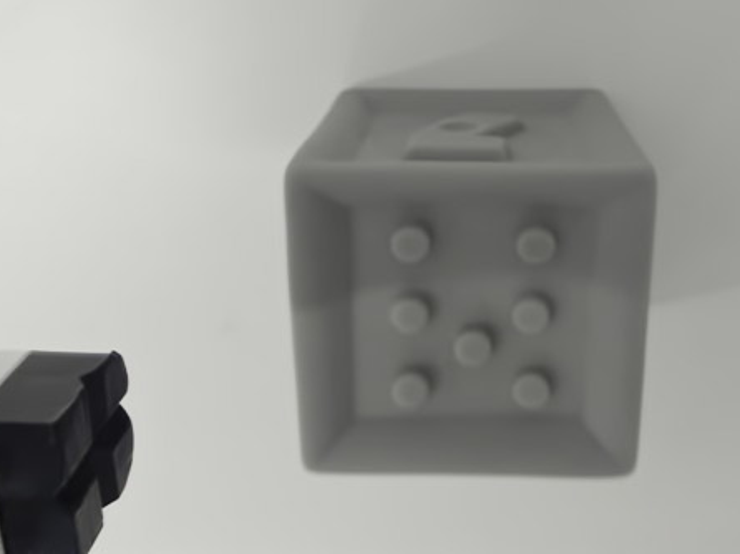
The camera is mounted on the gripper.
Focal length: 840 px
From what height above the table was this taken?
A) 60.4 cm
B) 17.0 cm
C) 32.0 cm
B)
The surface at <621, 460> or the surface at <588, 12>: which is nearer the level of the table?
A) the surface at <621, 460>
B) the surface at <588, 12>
B)
